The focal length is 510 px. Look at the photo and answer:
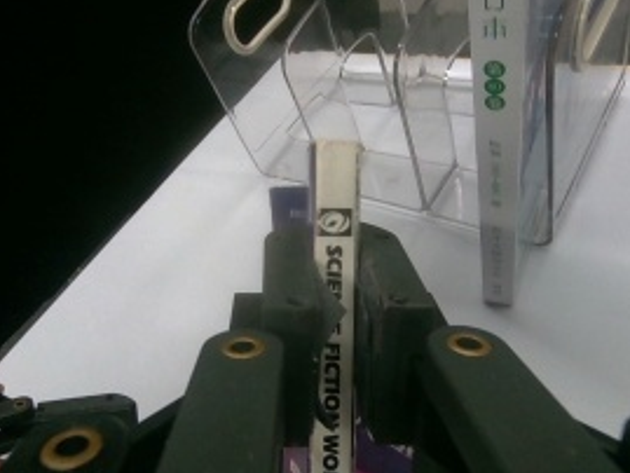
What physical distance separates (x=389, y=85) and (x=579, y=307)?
0.801ft

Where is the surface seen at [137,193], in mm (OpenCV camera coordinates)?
(-454, -110, 1264)

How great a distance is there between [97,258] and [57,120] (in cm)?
75.5

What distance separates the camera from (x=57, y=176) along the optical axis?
108.8 cm

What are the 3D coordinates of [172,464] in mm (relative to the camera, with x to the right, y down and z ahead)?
(-15, 24, 52)

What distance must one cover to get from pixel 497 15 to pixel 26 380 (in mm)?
400

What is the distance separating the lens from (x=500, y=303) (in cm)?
29.3

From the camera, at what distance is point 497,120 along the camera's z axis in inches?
7.49

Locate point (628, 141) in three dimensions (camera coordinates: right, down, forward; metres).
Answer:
(0.199, -0.060, 0.336)

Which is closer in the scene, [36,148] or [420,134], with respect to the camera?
[420,134]

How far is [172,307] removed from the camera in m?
0.378

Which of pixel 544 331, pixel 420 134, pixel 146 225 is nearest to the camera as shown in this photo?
pixel 544 331

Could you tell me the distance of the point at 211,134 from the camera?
0.505 m

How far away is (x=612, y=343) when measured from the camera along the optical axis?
0.866ft

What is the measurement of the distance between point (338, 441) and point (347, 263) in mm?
35

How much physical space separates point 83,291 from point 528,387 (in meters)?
0.423

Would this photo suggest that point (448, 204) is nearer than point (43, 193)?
Yes

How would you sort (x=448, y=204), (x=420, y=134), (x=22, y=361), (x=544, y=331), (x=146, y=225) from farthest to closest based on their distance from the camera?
(x=146, y=225), (x=22, y=361), (x=448, y=204), (x=420, y=134), (x=544, y=331)

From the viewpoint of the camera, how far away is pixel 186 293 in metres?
0.382

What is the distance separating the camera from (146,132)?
122.8cm

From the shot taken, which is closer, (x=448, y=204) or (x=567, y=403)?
(x=567, y=403)

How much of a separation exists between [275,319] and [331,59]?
1.111ft

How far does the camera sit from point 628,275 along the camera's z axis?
282 mm
